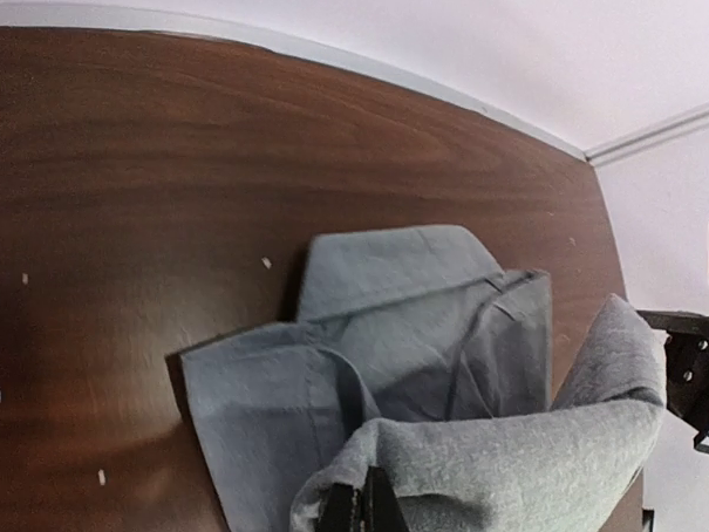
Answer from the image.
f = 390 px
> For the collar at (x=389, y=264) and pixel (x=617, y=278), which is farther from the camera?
Checking the collar at (x=389, y=264) against pixel (x=617, y=278), the farther from the camera turns out to be pixel (x=617, y=278).
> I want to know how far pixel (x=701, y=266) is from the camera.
From the lens, pixel (x=701, y=266) is about 47.8 cm away.
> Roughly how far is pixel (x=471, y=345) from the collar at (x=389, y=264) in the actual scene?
The direct distance between pixel (x=471, y=345) and the collar at (x=389, y=264) works out to 7.5 cm.
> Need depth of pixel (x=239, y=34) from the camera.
Seen from the camera, pixel (x=239, y=34) lies at a depth of 20.9 cm.
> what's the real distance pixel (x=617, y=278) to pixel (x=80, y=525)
The straight-line distance between pixel (x=617, y=278) and pixel (x=80, y=525) is 67.7 cm.
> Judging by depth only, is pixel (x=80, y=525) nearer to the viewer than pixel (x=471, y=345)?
yep
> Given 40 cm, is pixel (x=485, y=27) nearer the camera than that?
yep
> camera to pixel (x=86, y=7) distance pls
In camera coordinates, pixel (x=86, y=7) has a depth of 15.0 cm.
